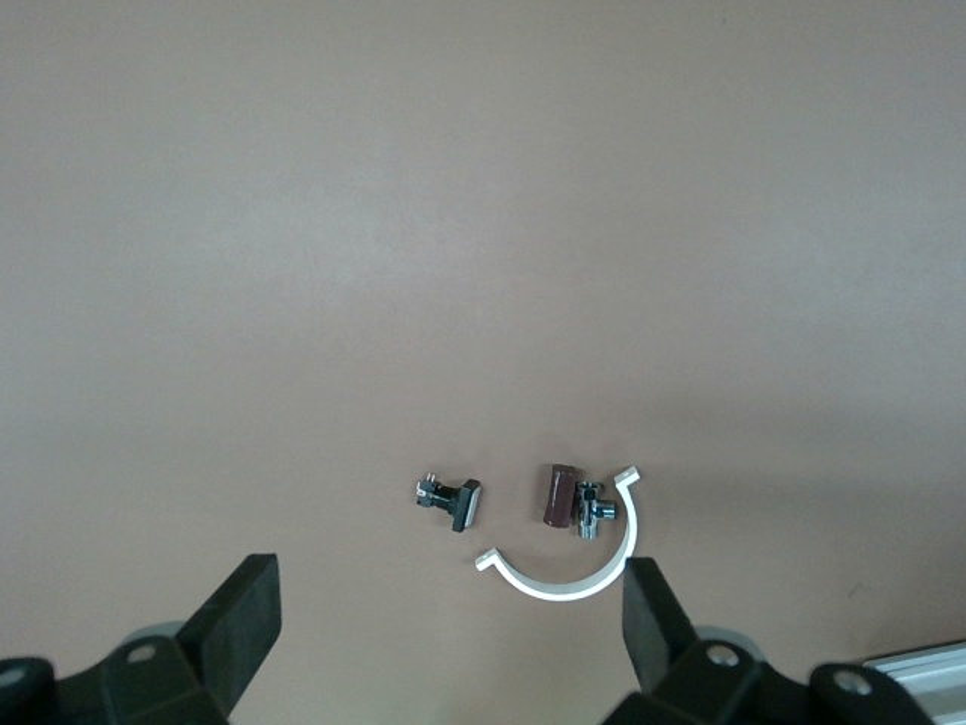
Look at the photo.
Compute the distance between the fingertips and the metal screw @ (850, 680). Use inches.
3.9 inches.
